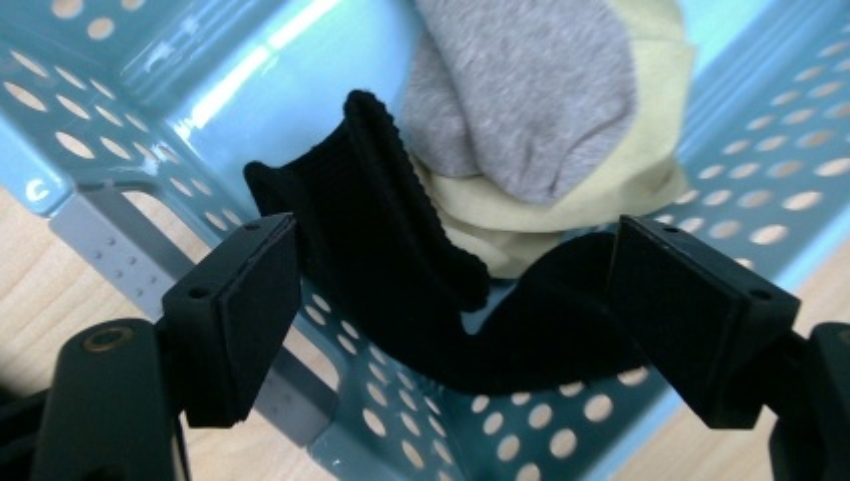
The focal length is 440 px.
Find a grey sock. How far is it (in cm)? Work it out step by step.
Position in the image: (518, 113)
Edge pixels: (405, 102), (634, 102)
Size in pixels = 634 − 405 = 229 px
True size ≈ 8.8 cm
Depth = focal length × true size / size in pixels = 440 × 8.8 / 229 = 16.9 cm
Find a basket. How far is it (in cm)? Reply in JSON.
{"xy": [161, 91], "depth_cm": 16.9}
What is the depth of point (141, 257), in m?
0.099
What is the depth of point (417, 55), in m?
0.177
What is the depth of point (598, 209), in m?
0.181
